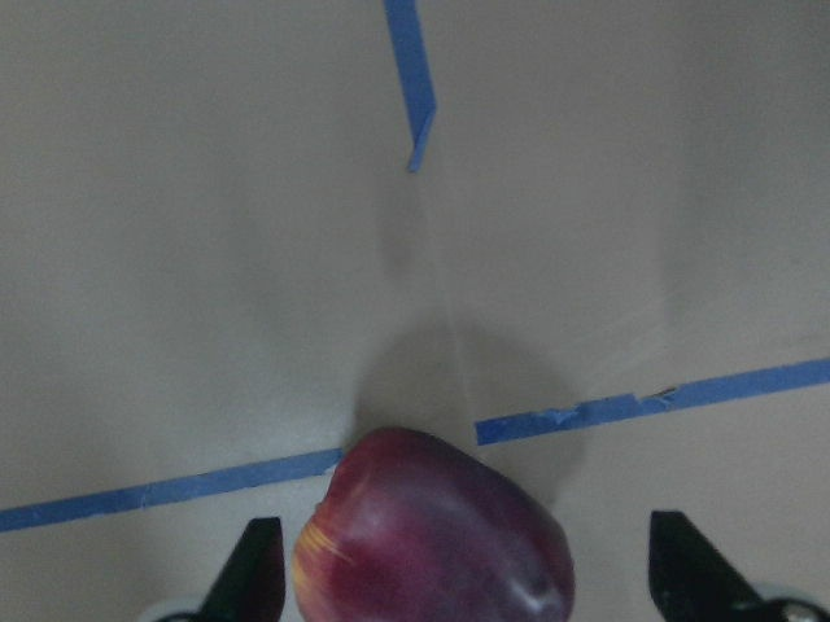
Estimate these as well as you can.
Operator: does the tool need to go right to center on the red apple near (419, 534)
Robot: No
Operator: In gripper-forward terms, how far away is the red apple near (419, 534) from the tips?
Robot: Roughly 0.8 in
